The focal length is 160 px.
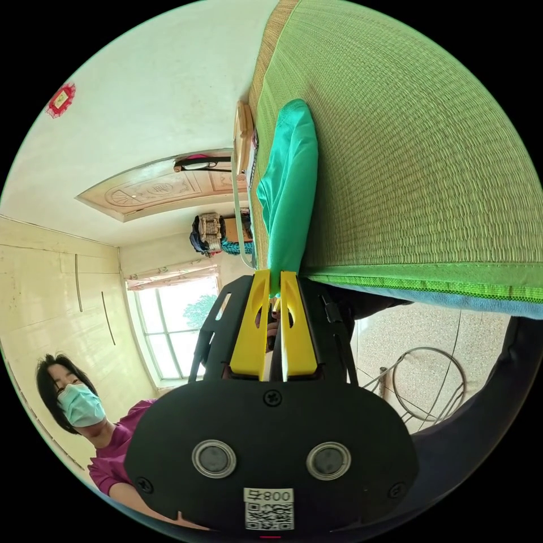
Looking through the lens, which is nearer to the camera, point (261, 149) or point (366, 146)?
point (366, 146)

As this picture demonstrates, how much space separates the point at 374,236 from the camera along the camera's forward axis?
155 millimetres

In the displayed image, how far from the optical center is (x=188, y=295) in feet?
10.468

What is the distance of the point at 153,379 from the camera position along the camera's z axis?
292.9 cm

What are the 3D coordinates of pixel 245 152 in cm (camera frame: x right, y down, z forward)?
(-15.1, -66.5, 69.5)

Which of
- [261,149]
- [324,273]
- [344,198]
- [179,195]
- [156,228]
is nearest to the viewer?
[344,198]

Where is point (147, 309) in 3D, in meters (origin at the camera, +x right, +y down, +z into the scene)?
(-2.998, 0.800, 3.044)

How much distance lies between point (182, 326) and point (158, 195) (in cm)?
284.8

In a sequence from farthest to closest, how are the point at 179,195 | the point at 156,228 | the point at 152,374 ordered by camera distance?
the point at 152,374 → the point at 156,228 → the point at 179,195

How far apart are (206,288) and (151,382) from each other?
3.118 m

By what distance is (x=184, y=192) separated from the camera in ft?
5.430

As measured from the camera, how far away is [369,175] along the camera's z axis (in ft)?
0.471

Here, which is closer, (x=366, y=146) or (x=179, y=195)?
(x=366, y=146)

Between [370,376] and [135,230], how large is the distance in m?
3.658

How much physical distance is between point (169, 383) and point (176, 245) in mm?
3631

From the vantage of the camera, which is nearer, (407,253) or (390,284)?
(407,253)

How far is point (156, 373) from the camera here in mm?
3107

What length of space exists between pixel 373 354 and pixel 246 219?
2.351 metres

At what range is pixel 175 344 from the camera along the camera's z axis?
10.663 feet

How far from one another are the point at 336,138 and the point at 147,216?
8.660 feet

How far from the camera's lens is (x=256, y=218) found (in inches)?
33.78

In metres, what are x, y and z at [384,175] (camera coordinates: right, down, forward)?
(0.119, -0.107, 0.124)

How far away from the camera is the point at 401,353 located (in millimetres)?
610
